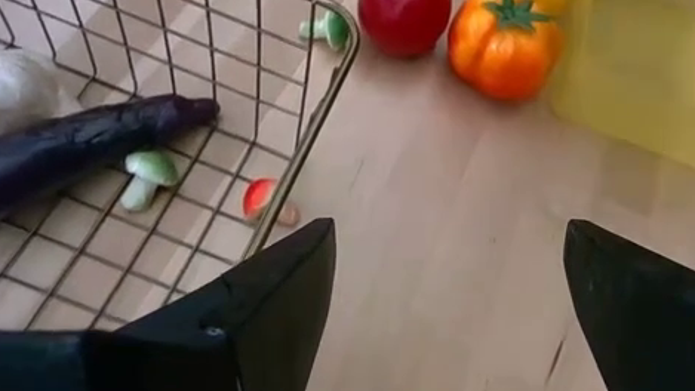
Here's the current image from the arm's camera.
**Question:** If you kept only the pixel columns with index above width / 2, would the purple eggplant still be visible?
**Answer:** no

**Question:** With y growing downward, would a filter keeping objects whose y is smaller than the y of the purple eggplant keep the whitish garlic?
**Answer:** yes

